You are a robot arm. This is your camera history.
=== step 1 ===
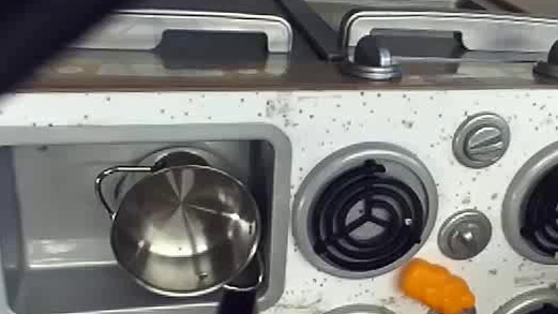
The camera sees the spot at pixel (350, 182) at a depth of 67.3 cm.
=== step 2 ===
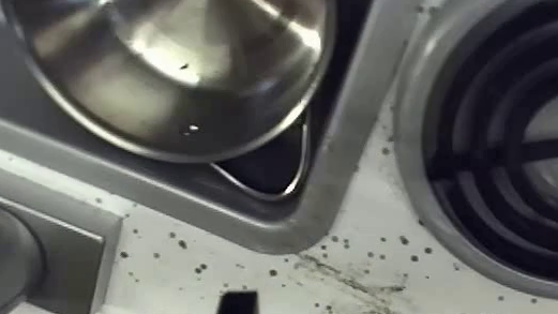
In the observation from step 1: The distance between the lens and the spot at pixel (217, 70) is 71.9 cm.
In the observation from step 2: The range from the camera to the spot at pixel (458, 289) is 31.3 cm.
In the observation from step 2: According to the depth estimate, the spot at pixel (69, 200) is 34.2 cm from the camera.
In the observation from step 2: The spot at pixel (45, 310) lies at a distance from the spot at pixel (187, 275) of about 8.1 cm.
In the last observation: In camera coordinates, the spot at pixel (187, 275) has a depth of 34.7 cm.
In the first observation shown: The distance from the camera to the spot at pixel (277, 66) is 73.9 cm.
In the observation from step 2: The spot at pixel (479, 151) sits 26.8 cm from the camera.
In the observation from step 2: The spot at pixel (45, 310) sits 38.0 cm from the camera.
